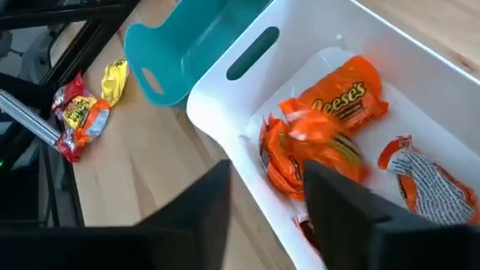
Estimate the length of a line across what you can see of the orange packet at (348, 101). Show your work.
Real size ≈ 5.0 cm
Endpoints: (329, 74), (365, 125)
Size in pixels = √((365 − 329)² + (125 − 74)²) = 62 px
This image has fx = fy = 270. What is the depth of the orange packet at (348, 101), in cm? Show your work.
Distance from the camera = focal length × real size ÷ size in pixels = 270 × 5.0 ÷ 62 = 21.8 cm
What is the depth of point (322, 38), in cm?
23.4
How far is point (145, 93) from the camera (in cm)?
25.2
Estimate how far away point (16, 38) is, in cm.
249.0
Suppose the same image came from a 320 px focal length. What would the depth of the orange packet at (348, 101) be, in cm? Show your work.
Distance from the camera = focal length × real size ÷ size in pixels = 320 × 5.0 ÷ 62 = 25.8 cm
